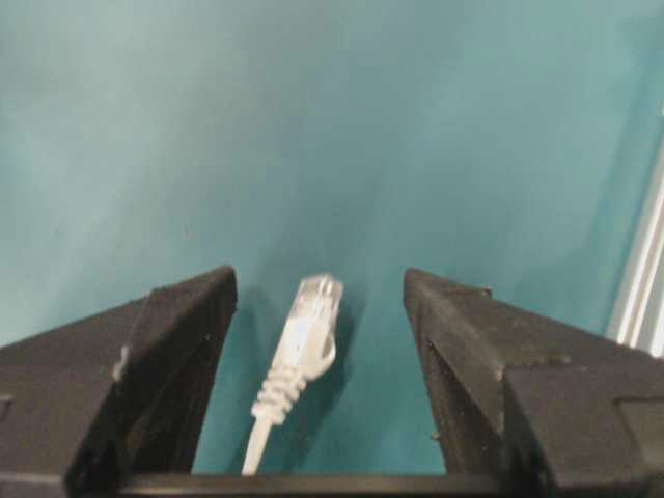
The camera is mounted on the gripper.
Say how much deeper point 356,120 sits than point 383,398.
How much farther point 356,120 is than point 383,398 from the camera: 1.0 in.
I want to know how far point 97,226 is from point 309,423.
In the real scene, point 97,226 and point 309,423 are separated by 3.0 in, point to point.
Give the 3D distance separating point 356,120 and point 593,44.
A string stretched from point 356,120 to point 593,44 would measure 3.2 in.
